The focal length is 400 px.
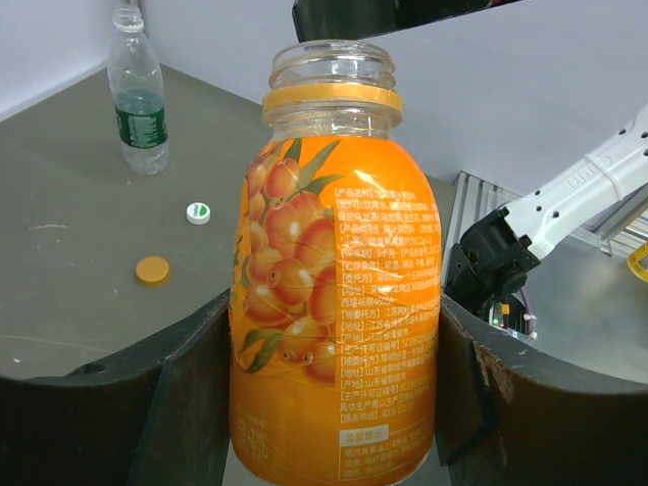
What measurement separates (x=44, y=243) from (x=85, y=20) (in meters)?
0.473

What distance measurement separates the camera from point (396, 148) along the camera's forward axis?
107mm

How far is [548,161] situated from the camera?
2.372 feet

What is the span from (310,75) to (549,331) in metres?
0.620

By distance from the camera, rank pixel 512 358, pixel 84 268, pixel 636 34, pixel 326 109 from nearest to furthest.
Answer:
pixel 512 358
pixel 326 109
pixel 84 268
pixel 636 34

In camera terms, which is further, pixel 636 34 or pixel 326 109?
pixel 636 34

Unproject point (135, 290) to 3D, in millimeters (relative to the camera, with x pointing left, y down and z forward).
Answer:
(227, 57, 481)

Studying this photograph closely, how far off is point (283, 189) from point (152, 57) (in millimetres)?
495

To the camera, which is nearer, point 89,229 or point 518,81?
point 89,229

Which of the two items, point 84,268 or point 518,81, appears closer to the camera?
point 84,268

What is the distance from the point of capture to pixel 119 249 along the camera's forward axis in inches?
20.14

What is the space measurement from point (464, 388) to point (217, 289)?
447 millimetres

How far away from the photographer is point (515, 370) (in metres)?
0.072

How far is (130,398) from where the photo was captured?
6.4 cm

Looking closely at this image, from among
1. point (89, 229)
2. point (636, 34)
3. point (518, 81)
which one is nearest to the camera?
point (89, 229)

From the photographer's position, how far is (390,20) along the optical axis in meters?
0.170

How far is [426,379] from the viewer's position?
0.102 metres

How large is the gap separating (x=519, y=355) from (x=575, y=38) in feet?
2.255

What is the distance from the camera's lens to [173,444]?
8.1 centimetres

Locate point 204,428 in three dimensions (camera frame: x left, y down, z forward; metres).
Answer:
(0.030, 0.046, 0.099)

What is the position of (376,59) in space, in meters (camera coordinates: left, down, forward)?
(-0.014, -0.049, 0.106)

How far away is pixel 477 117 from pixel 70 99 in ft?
2.327

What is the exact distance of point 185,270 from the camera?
51.4cm
